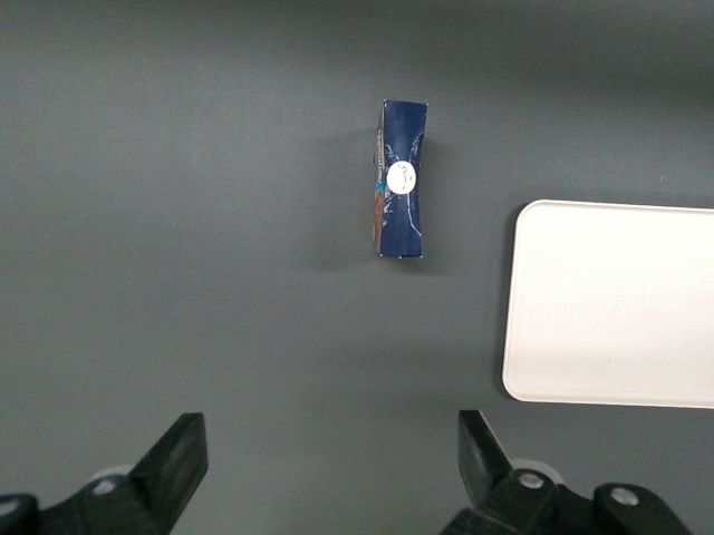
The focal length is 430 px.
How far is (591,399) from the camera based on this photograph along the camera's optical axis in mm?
533

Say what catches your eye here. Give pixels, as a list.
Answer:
- cookie box (401, 178)
- tray (608, 302)

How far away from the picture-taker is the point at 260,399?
52.7cm

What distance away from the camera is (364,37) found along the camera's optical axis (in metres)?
0.459

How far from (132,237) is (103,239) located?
3.3 cm

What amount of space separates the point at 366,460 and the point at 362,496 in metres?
0.050

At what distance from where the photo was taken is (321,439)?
0.538 meters

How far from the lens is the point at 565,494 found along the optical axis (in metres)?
0.102

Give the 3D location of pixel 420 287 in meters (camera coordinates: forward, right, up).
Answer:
(0.510, 0.070, -0.016)

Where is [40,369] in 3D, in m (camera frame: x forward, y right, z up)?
(0.514, -0.382, -0.115)

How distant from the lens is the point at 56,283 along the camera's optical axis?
1.627ft

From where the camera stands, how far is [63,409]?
52.3 cm

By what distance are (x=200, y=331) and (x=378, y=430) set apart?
0.816 feet

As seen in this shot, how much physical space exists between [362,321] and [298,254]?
0.109 m

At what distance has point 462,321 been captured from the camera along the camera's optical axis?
0.518m
